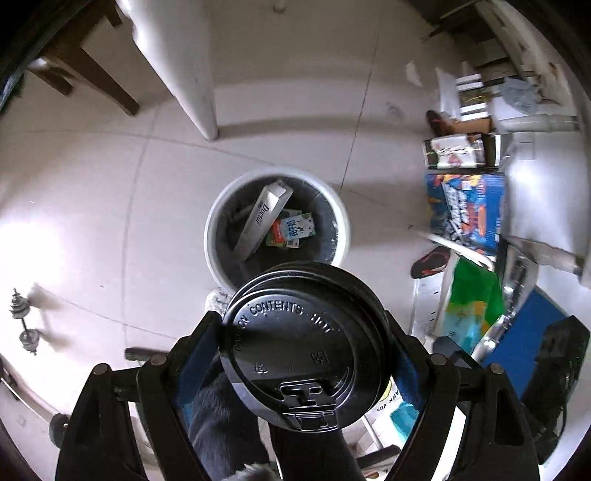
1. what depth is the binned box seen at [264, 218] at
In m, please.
It's roughly 0.416 m from the lens.
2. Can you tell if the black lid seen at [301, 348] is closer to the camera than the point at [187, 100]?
yes
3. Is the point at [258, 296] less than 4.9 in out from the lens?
yes
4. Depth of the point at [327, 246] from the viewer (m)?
0.456 m, roughly.
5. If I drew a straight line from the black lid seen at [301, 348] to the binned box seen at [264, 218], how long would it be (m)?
Estimated: 0.352 m.
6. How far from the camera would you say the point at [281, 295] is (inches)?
That's 3.3 in.
